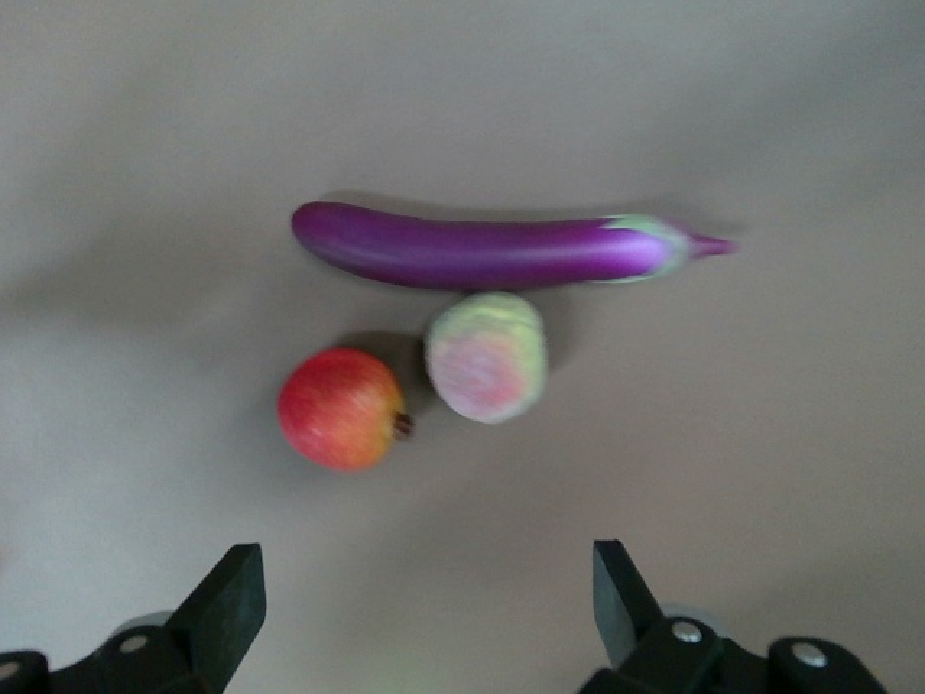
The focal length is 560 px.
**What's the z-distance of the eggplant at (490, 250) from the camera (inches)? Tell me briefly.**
The eggplant at (490, 250) has a depth from the camera of 12.3 in.

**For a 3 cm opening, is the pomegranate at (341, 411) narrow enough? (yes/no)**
No.

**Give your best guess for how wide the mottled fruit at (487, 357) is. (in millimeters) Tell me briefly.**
From the image, the width of the mottled fruit at (487, 357) is estimated at 70 mm.

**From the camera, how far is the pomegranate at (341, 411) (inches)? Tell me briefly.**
In camera coordinates, the pomegranate at (341, 411) has a depth of 13.2 in.

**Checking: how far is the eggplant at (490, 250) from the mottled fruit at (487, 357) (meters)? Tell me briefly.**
distance from the eggplant at (490, 250) to the mottled fruit at (487, 357) is roughly 0.060 m

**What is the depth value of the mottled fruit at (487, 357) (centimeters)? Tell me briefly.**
The distance from the camera to the mottled fruit at (487, 357) is 31.0 cm.

